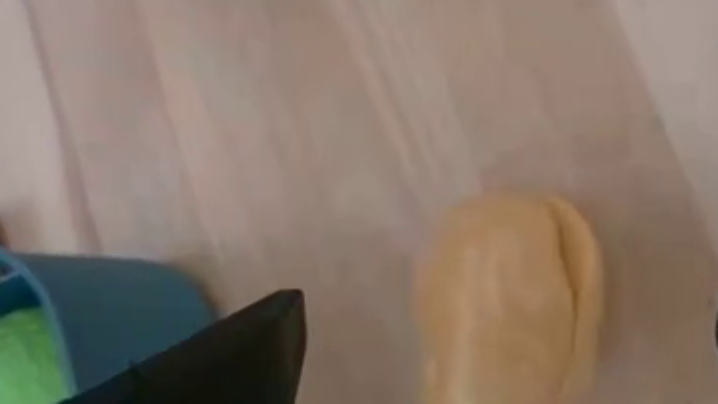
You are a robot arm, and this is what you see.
If you stood facing the lens, would the tan potato be on your right compared to the bright green ball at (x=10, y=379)? No
If a plate must go to the right of both the bright green ball and the tan potato in the image, which one must it go beside, the tan potato or the bright green ball? The tan potato
